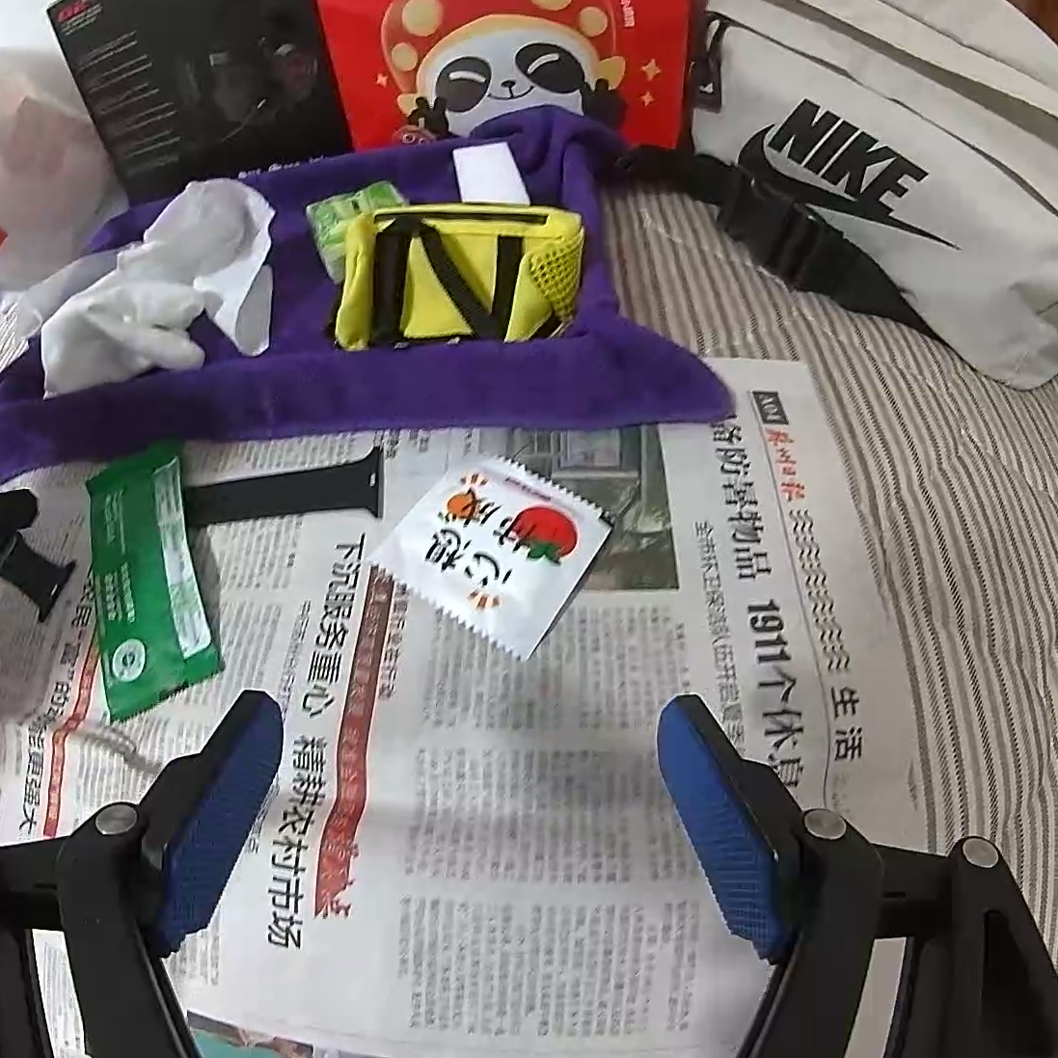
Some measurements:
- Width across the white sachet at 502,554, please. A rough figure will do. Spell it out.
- Three inches
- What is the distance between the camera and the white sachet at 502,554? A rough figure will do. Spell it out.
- Eight inches
